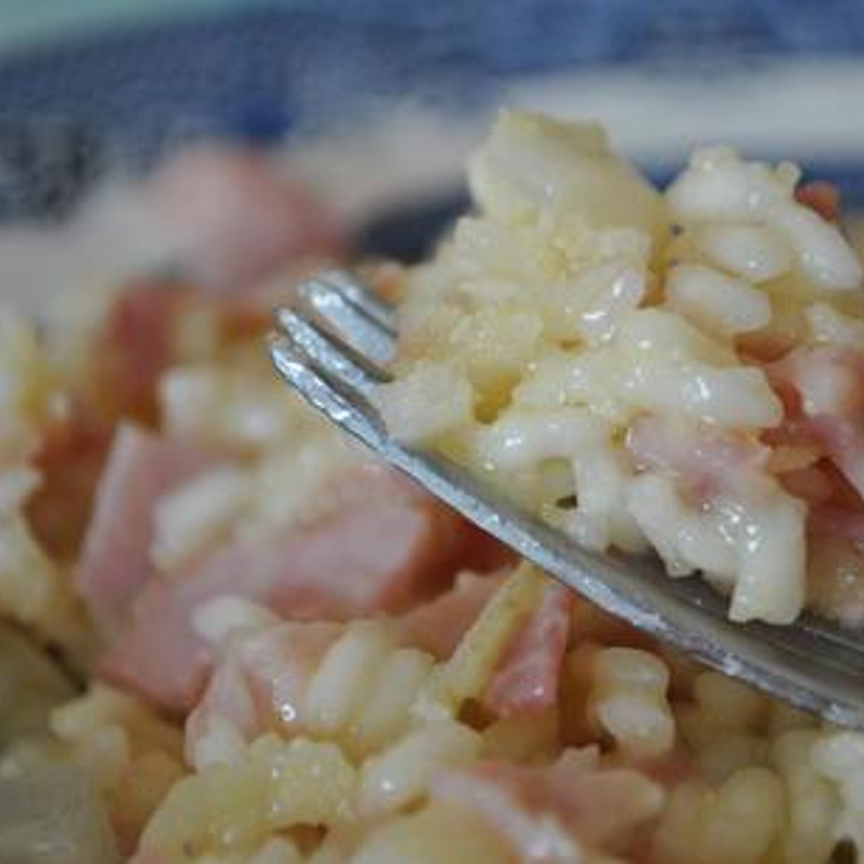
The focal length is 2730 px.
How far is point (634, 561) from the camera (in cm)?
14.9
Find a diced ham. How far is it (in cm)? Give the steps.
Position in the image: (294, 581)
Opposite edges: (102, 668), (448, 510)
Apparent size = sqrt((448 - 102)^2 + (668 - 510)^2) = 380 px
True size: about 2.3 cm
Depth = focal length * true size / apparent size = 2730 * 2.3 / 380 = 16.5 cm
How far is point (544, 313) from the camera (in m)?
0.151
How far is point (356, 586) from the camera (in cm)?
16.3
